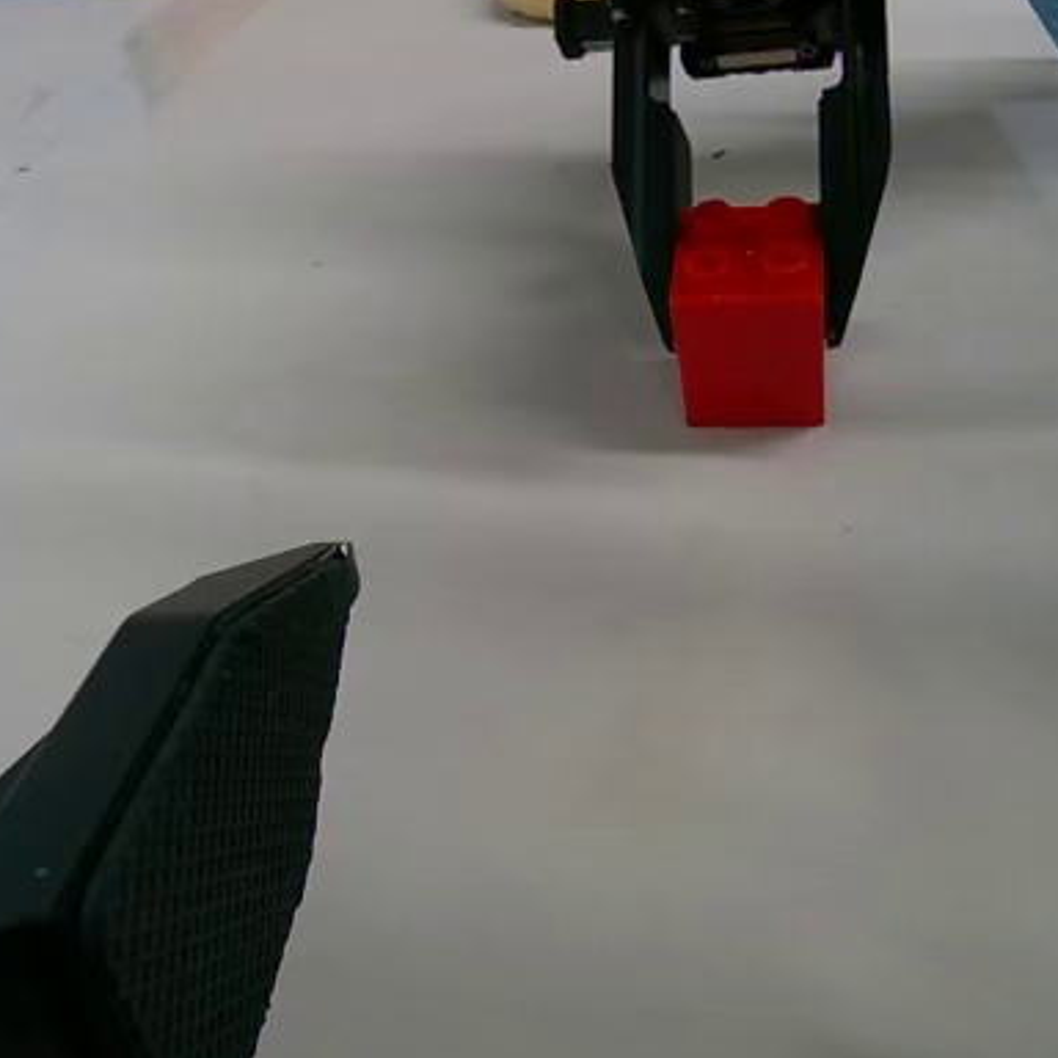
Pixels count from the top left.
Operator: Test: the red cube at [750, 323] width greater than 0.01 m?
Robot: Yes.
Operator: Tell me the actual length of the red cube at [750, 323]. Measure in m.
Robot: 0.048
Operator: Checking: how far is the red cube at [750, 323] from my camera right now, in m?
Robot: 0.220
